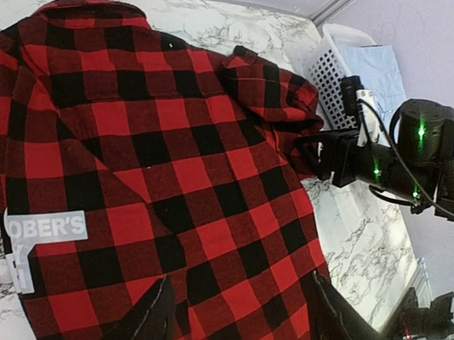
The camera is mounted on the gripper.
> Does a leftward nudge carry the white lettering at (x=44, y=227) away from the centre or toward the centre of the image?
away from the centre
> If the white lettering must leave the photo by the nearest side, which way does it travel, left or right?
left
